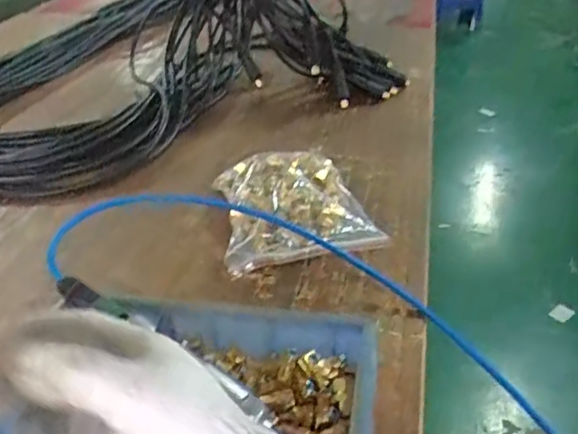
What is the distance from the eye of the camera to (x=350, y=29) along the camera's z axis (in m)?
1.729

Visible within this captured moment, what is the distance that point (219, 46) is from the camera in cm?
128.1

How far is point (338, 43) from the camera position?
1.154 metres

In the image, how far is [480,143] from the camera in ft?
8.646

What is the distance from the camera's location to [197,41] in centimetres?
130.8

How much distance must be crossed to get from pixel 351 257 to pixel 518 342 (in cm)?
117.3

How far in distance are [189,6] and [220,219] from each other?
0.702 m

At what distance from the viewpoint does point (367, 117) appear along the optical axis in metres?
1.168

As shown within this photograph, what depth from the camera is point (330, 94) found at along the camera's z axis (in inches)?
49.61

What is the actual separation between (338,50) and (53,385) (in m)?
0.997

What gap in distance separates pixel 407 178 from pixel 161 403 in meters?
0.712

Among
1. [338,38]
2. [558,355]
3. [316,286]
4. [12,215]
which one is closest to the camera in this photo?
[316,286]

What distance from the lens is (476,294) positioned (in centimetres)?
191.2

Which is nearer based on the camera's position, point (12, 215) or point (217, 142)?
point (12, 215)

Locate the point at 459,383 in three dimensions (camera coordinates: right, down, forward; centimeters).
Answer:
(38.7, 37.6, 134.9)

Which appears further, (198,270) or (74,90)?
(74,90)

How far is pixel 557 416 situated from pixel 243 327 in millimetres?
1476

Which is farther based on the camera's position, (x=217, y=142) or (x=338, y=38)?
(x=338, y=38)

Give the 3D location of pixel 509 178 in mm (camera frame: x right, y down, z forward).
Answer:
(886, -153, 2391)

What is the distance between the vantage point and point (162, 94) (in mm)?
1100

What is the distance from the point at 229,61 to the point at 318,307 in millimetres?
759

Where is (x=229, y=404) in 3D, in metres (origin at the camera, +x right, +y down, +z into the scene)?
(-0.029, 0.091, 0.289)

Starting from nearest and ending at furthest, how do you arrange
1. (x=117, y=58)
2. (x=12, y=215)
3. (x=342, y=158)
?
(x=12, y=215), (x=342, y=158), (x=117, y=58)
